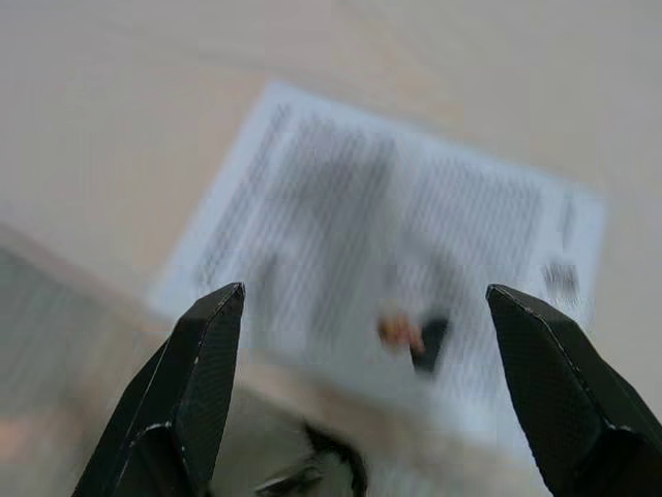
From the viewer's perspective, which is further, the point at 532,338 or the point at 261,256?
the point at 261,256

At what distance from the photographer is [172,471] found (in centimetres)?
6.8

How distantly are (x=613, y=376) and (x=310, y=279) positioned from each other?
0.129 metres

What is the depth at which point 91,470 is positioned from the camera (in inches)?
2.40

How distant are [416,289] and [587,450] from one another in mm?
116

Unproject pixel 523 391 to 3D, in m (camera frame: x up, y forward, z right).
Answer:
(-0.032, 0.089, 0.041)

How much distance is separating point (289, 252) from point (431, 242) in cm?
6.5

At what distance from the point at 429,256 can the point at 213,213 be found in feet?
0.333

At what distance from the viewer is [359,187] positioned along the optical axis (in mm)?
202

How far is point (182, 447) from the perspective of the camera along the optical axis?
2.59 inches

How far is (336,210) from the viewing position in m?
0.198

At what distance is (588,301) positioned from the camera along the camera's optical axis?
0.600ft

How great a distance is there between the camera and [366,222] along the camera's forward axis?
0.196m

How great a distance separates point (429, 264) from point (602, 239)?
0.082m

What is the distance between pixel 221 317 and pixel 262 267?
0.097 m

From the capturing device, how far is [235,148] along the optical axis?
0.208m

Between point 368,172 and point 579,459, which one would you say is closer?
point 579,459

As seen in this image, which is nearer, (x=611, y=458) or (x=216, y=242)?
(x=611, y=458)

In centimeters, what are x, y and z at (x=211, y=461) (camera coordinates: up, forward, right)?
(-4.1, 7.7, -2.2)

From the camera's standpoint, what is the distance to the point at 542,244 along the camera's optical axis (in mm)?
191

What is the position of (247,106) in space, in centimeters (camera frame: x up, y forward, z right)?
(7.1, 21.8, -4.4)
